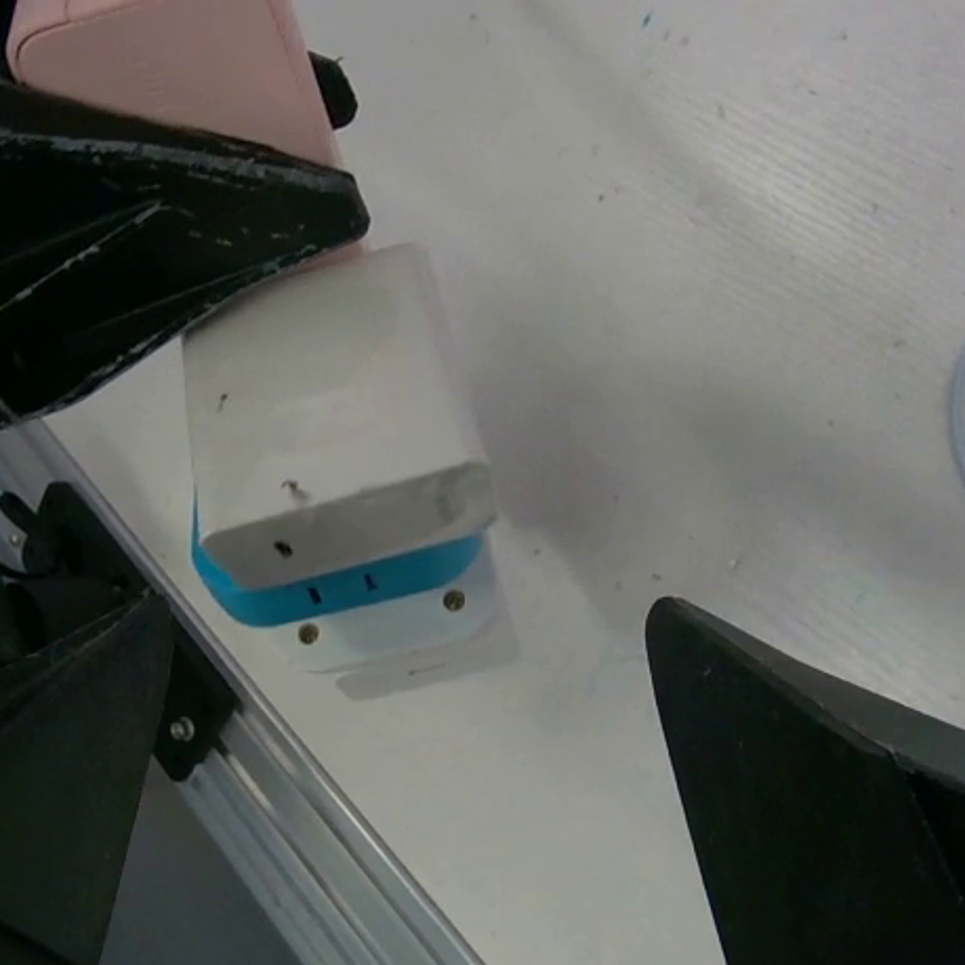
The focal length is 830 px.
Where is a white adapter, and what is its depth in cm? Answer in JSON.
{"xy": [337, 453], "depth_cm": 14.9}
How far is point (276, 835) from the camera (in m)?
0.429
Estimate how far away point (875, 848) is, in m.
0.076
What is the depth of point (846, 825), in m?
0.081
